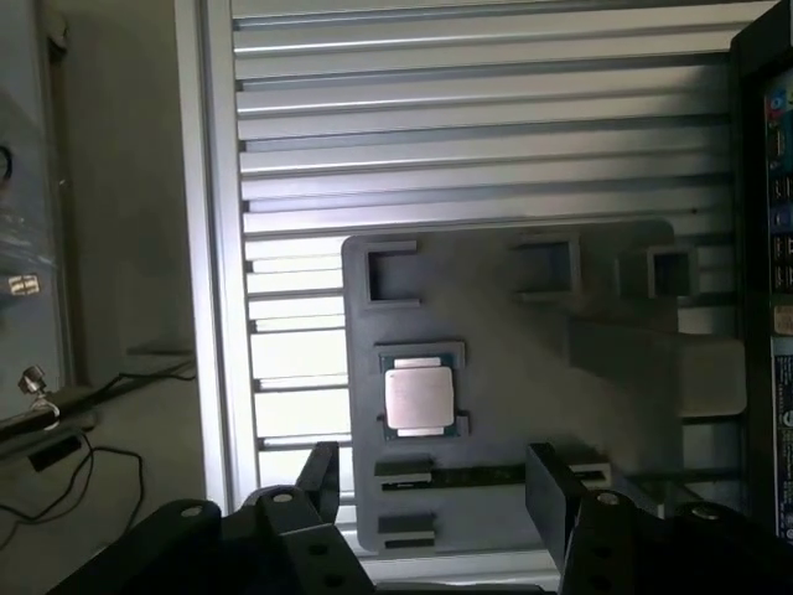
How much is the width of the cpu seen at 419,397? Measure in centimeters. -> 4.3 cm
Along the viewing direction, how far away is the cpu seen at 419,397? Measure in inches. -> 11.8 in
